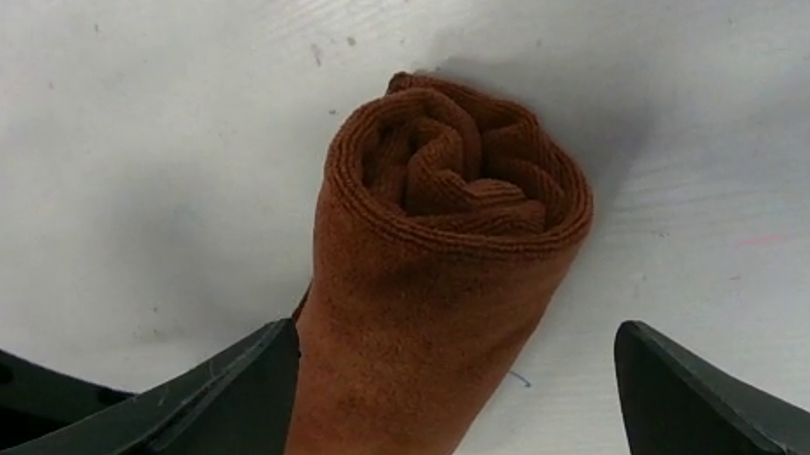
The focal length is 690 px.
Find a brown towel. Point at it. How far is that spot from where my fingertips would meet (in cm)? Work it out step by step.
Where the fingertips would meet: at (455, 338), depth ≈ 14.9 cm
Brown towel: at (453, 214), depth ≈ 17.5 cm
Forward = object depth - fingertip depth = 17.5 - 14.9 = 2.6 cm
Right of the fingertips ≈ -0.1 cm
Down from the fingertips ≈ -2.8 cm
Total distance = √(forward² + right² + down²) = √(2.6² + (-0.1)² + (-2.8)²) = 3.8 cm
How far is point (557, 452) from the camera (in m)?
0.277
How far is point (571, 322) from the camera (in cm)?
24.5
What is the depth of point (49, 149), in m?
0.312
